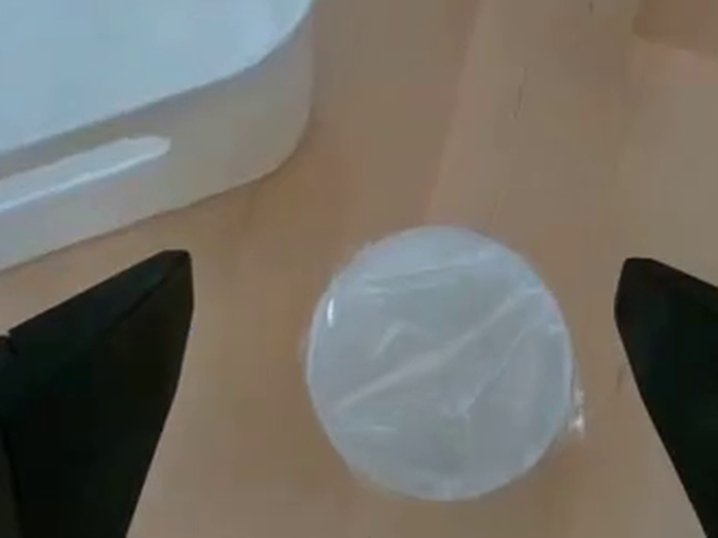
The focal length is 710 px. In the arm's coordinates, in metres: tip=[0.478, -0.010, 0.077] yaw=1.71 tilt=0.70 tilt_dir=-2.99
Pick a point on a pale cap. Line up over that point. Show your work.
Pale cap: at (443, 359)
Going straight down, the gripper lands at: (402, 304)
Gap right in the image ≈ 0.006 m
Gap up in the image ≈ -0.009 m
Image right, in the arm's axes = (cos(yaw), sin(yaw)) = (cos(1.71), sin(1.71)) = (-0.139, 0.990)
Image up, in the arm's axes = (-sin(yaw), cos(yaw)) = (-0.990, -0.139)
Move = gap right × image right + gap up × image up = 0.006 × (-0.139, 0.990) + (-0.009) × (-0.990, -0.139) = (0.008, 0.007) m
Target = tip + move = (0.478, -0.010) + (0.008, 0.007) = (0.486, -0.003) m
Distance to move = √(0.008² + 0.007²) = 0.011 m
Lined up to begin with (within 0.02 m)? 0.011 < 0.02, so yes
